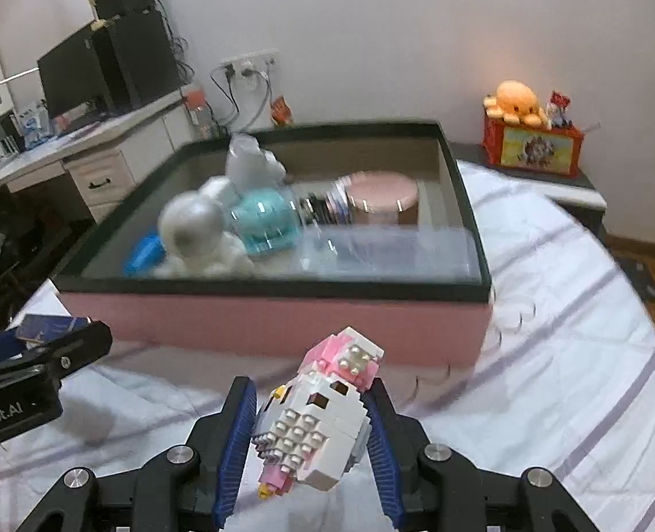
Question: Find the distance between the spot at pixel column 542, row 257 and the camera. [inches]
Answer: Maybe 9.1 in.

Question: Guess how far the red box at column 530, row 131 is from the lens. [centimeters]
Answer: About 92.8 cm.

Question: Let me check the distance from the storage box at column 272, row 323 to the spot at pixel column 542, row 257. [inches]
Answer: 7.9 in or so.

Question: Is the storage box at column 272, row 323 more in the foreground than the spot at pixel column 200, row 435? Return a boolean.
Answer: false

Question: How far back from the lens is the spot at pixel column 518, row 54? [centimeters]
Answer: Around 94.8 cm.

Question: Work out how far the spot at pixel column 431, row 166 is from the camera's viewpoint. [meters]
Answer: About 0.333 m from the camera.

